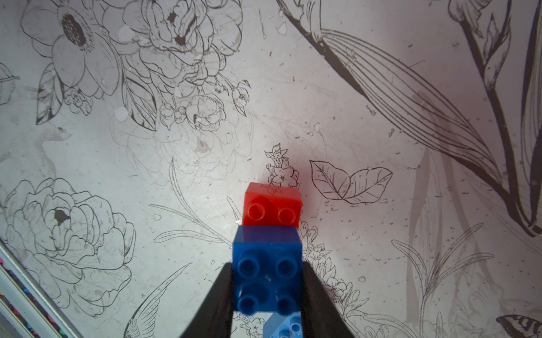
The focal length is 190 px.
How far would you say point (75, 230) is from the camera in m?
0.18

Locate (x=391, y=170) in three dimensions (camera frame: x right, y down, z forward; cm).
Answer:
(10.1, 0.4, 15.3)

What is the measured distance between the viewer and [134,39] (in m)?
0.15

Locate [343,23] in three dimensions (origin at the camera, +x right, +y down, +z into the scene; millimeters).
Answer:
(55, -95, 136)

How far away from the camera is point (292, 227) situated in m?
0.10

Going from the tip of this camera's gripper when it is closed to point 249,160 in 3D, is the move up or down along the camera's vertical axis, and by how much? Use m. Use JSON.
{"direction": "up", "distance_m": 0.055}

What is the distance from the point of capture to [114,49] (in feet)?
0.49

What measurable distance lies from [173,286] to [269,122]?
0.567 feet

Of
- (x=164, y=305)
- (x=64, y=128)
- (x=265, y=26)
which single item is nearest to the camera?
(x=265, y=26)

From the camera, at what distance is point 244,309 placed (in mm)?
81

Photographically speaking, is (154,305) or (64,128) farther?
(154,305)

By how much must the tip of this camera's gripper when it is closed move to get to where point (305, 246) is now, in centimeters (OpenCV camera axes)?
(3.3, 1.7, 7.4)

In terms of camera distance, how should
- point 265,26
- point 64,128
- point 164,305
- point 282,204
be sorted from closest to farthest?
point 282,204 → point 265,26 → point 64,128 → point 164,305

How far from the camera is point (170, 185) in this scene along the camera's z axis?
0.17 metres

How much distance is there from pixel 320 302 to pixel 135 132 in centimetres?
17.4

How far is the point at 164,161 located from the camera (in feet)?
0.53

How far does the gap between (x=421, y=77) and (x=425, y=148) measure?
4.9cm

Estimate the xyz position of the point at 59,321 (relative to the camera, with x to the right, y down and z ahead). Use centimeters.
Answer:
(-21.9, 15.5, 20.1)

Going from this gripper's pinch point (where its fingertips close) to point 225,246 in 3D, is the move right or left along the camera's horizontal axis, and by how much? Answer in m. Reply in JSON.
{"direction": "left", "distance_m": 0.039}

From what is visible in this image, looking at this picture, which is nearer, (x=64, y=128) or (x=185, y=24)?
(x=185, y=24)

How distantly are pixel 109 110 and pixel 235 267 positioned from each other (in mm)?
161

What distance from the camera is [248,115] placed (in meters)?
0.15

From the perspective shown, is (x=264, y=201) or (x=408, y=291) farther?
(x=408, y=291)

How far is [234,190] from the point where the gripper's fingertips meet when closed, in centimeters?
8.0

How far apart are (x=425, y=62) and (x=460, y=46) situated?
0.02 m

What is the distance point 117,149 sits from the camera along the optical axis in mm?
163

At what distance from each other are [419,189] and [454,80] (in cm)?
7.9
